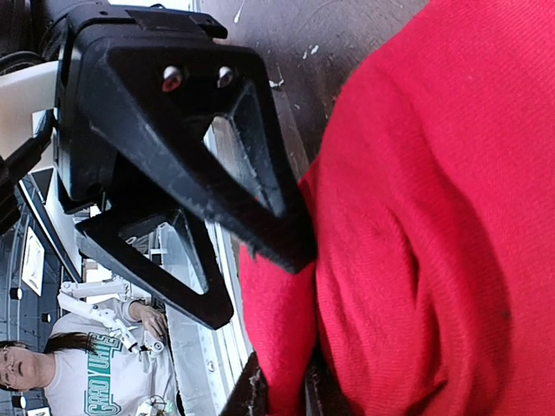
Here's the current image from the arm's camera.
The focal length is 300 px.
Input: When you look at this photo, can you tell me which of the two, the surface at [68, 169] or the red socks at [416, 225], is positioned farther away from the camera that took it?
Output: The surface at [68, 169], by depth.
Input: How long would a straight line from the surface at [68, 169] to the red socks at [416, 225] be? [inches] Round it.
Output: roughly 4 in
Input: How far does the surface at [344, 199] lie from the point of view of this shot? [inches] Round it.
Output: It's about 3 in away.
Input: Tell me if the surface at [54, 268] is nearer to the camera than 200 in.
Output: yes
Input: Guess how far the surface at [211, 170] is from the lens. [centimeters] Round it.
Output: It's 7 cm away.
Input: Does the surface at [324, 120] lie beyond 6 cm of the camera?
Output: yes
